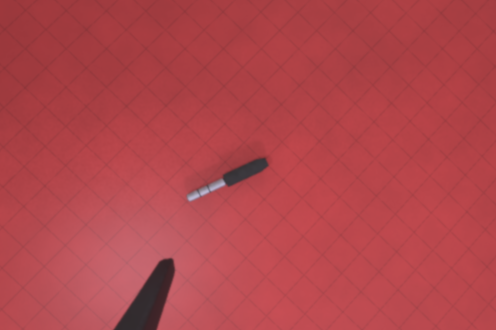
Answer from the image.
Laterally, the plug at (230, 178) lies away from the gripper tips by 5.8cm to the left.
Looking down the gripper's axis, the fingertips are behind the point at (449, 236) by 20.3cm.
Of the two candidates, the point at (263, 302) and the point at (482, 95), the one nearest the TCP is the point at (263, 302).
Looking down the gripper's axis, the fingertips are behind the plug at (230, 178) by 20.3cm.
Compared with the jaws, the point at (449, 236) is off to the right.
